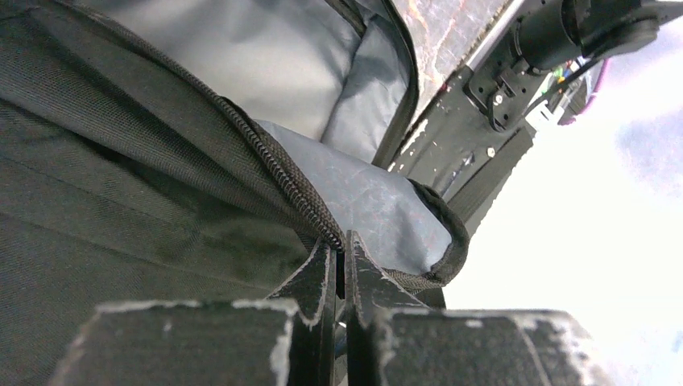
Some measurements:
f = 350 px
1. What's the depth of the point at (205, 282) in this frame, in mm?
230mm
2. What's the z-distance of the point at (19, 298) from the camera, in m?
0.198m
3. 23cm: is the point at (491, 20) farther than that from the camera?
yes
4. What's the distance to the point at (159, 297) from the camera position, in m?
0.221m
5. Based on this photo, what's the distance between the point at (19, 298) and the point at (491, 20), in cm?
45.8cm
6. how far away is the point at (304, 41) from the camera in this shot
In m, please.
0.283m
